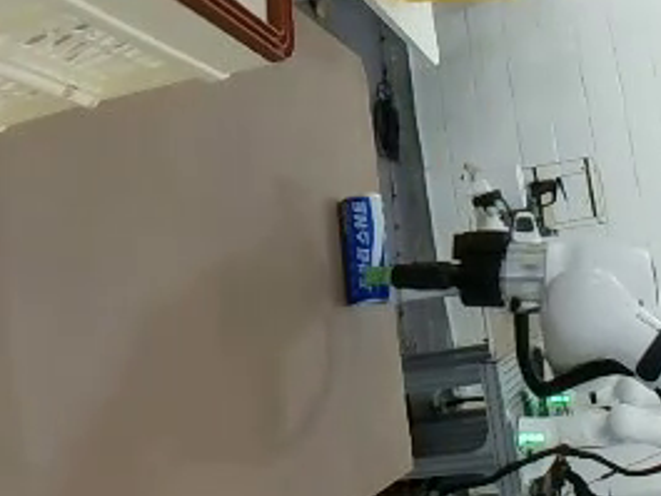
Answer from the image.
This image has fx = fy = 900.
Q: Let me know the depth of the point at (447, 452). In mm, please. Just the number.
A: 3142
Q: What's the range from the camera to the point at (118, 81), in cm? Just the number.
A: 46.1
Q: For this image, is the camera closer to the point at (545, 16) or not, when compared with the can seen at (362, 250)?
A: No.
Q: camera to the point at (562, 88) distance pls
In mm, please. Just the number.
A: 4744
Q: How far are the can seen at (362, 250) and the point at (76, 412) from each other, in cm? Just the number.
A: 57.9
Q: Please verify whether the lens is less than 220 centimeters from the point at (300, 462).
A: Yes.
